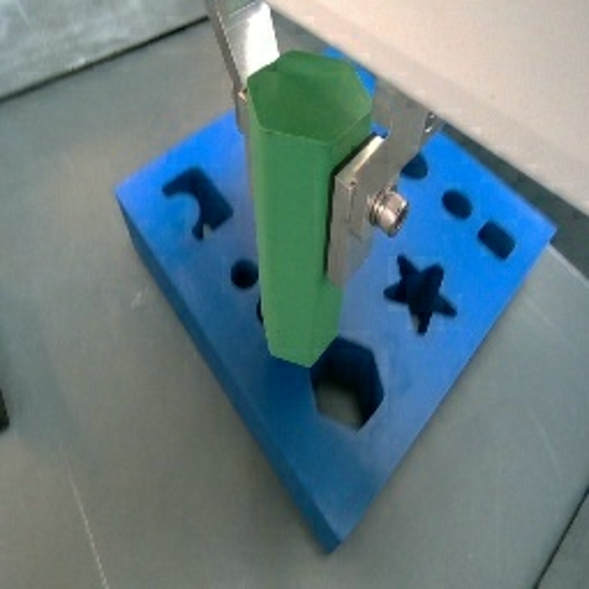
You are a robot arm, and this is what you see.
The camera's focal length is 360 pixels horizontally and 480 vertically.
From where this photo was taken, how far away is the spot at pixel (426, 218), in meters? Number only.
0.257

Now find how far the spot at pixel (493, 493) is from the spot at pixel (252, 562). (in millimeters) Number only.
153

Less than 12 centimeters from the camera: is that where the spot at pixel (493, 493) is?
No

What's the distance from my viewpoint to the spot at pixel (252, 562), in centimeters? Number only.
20.5

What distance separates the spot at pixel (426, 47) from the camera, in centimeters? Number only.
7.1

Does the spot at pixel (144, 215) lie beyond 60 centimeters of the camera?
No

